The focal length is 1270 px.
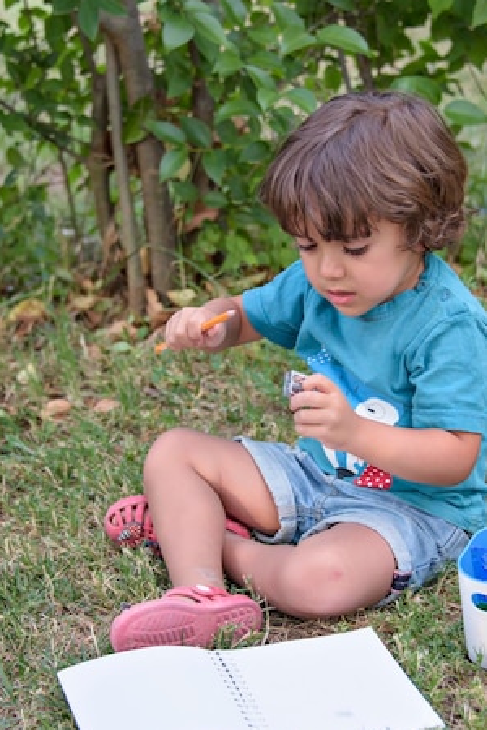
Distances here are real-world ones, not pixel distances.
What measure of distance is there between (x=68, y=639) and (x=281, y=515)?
0.43 metres

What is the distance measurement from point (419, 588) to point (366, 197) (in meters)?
0.66

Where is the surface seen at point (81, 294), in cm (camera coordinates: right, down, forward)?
(-43, -19, 338)

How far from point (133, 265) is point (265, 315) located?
40.0 inches

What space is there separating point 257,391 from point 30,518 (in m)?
0.66

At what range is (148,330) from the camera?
3.21 meters

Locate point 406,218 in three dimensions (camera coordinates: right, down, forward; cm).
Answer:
(25, -23, 195)

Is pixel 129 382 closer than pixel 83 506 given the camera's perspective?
No

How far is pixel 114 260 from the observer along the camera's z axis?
3.35 meters

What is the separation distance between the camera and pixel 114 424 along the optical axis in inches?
109

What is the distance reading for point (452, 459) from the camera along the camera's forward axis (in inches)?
77.3

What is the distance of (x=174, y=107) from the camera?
3204 mm

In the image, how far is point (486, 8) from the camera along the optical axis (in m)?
2.89

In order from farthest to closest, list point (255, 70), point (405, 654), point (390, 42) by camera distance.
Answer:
point (390, 42)
point (255, 70)
point (405, 654)

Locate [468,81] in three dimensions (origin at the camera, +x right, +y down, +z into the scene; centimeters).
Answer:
(88, -111, 493)

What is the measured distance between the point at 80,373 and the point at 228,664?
1.28 meters

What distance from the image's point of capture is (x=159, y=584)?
217 cm

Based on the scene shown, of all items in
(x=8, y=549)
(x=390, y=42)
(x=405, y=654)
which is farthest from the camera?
(x=390, y=42)

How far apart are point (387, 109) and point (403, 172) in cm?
13

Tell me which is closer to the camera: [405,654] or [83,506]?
[405,654]

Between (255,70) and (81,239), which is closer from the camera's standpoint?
(255,70)

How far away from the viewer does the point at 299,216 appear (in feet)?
6.38

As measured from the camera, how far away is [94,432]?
2.72 meters
